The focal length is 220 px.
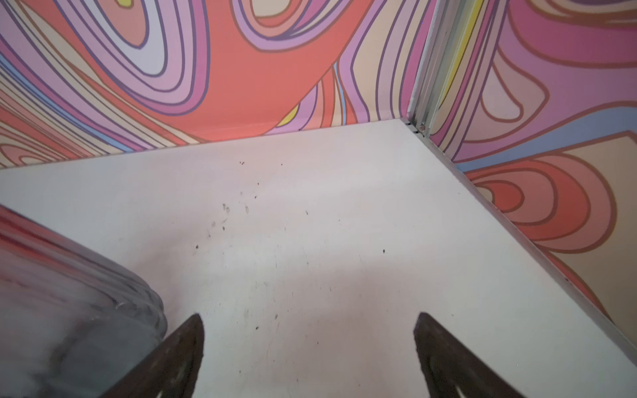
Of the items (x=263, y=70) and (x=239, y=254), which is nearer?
(x=239, y=254)

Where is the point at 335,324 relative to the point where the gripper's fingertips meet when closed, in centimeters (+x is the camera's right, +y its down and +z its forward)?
(2.6, 4.5, 8.6)

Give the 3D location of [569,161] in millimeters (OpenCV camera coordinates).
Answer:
(268, -35, 226)

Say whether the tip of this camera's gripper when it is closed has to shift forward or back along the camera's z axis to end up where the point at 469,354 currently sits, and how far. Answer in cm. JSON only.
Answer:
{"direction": "back", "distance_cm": 2.7}

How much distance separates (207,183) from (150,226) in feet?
0.271

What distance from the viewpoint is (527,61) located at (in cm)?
25.3

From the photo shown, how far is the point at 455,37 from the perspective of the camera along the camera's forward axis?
340mm

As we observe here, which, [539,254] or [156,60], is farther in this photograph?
[156,60]

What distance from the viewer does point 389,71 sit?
0.386 m

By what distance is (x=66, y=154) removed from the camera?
1.301 ft

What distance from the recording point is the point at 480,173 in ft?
1.103

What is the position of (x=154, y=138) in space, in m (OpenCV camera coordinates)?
(-0.272, -0.103, 0.403)

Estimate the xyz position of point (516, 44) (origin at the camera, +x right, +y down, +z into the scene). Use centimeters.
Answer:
(24.9, -16.9, 26.1)

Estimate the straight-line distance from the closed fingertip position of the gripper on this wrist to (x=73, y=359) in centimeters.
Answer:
11.2

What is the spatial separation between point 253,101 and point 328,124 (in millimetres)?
143

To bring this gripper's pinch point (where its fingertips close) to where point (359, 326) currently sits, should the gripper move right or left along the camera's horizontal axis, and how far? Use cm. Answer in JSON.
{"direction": "right", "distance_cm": 4.4}

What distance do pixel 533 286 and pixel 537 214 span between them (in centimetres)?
11.6

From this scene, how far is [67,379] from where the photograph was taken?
0.105m

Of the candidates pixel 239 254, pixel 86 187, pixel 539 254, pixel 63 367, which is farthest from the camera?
pixel 86 187

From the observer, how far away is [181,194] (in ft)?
0.977

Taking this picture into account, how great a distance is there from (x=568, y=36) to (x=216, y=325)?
41.0cm

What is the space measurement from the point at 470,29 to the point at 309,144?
0.276m

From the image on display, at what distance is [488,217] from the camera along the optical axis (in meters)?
0.245

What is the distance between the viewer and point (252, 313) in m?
0.189

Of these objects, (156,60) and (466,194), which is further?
(156,60)

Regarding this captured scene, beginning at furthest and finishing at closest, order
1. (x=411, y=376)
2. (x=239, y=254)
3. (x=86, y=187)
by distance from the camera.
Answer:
(x=86, y=187), (x=239, y=254), (x=411, y=376)

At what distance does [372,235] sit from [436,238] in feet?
0.214
